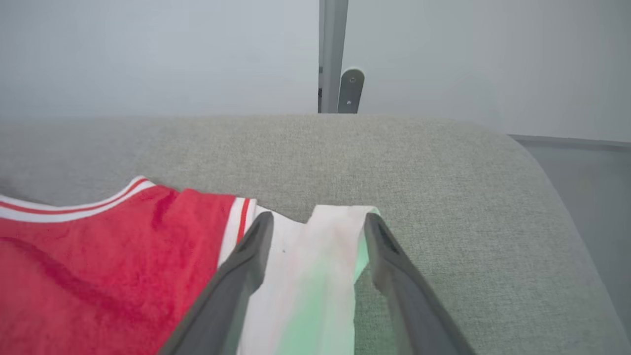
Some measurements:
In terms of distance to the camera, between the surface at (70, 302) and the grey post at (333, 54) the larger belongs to the grey post at (333, 54).
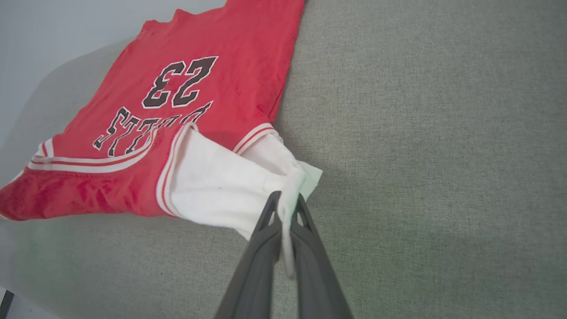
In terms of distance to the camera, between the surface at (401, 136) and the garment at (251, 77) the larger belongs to the garment at (251, 77).
